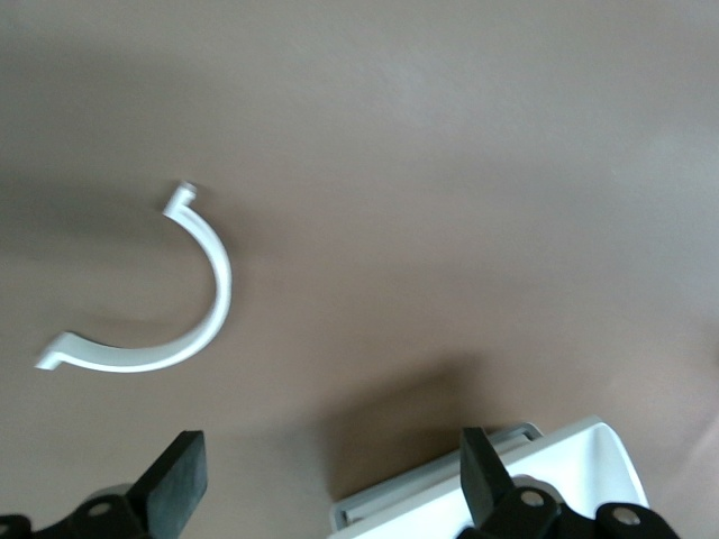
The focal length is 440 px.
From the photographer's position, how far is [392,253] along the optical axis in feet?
1.372

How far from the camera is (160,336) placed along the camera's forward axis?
0.390 m

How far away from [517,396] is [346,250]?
12.47 inches

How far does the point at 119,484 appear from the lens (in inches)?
17.70

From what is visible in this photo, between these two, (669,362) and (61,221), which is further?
(669,362)

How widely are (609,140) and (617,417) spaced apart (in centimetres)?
41.9

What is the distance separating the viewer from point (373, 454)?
0.531 metres

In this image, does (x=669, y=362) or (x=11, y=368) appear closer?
(x=11, y=368)

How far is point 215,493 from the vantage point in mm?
490

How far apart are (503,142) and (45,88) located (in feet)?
1.187

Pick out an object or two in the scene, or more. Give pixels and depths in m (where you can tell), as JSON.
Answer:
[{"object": "drawer", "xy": [562, 460]}, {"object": "white C-shaped clip", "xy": [201, 336], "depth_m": 0.383}]

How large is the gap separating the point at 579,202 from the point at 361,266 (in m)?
0.240

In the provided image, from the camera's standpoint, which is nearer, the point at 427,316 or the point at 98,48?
the point at 98,48

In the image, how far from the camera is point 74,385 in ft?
1.279

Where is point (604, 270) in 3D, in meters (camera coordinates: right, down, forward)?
(0.281, -0.005, 0.502)

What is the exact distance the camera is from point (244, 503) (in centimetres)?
50.8

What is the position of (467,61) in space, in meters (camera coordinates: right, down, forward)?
(0.087, -0.178, 0.360)

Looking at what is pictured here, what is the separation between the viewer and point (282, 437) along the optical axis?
481 millimetres
